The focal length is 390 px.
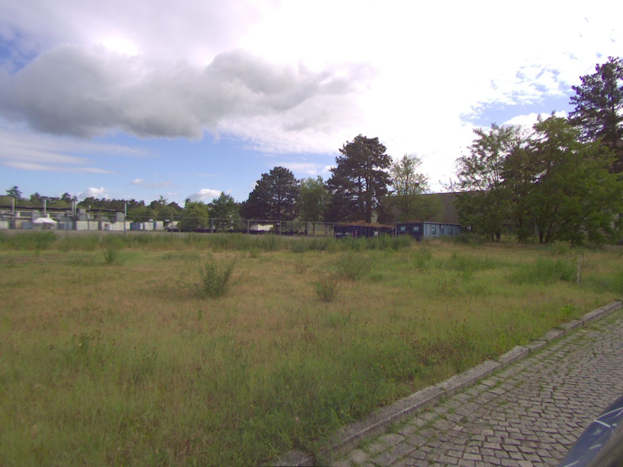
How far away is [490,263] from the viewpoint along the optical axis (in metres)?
14.6

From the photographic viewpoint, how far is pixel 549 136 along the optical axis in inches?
1120

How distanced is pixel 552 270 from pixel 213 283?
30.0ft

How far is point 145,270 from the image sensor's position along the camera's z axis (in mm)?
12245

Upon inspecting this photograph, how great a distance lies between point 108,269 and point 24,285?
3.37m

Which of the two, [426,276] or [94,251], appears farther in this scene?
[94,251]

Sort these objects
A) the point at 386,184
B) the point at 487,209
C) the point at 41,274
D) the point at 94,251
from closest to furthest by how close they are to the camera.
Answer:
the point at 41,274, the point at 94,251, the point at 487,209, the point at 386,184

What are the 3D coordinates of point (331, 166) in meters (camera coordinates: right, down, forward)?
(3.61, -11.97, 71.84)

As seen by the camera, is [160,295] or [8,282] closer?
[160,295]

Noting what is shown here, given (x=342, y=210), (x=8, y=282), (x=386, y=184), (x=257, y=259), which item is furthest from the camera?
(x=386, y=184)

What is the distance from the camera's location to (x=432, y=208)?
221ft

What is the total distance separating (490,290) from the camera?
29.4 feet

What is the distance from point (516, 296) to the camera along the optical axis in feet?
28.6

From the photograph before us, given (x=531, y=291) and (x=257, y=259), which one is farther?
(x=257, y=259)

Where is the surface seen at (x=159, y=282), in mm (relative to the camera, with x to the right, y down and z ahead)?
(-3619, 1134, 9095)

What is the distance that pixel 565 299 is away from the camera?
7.91 meters

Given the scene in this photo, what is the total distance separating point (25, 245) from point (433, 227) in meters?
27.3

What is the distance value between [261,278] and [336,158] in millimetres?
62299

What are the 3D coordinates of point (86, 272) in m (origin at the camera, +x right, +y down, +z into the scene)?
(-6.72, 1.12, 11.27)

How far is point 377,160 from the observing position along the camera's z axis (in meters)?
73.4

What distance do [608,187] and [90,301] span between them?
3228 centimetres

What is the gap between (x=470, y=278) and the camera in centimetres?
1049

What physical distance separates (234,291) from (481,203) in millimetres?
27727
